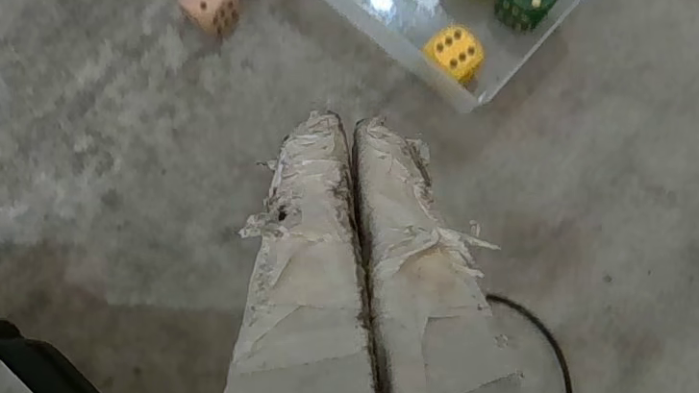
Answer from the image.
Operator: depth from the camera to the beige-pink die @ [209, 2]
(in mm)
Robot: 629 mm
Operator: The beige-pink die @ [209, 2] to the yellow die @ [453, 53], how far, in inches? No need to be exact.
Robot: 10 in
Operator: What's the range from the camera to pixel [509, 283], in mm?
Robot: 642 mm
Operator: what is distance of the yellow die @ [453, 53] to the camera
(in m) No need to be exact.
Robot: 0.62 m
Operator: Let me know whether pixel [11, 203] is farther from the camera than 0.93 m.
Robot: no
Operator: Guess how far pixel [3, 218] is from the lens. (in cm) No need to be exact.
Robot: 63 cm
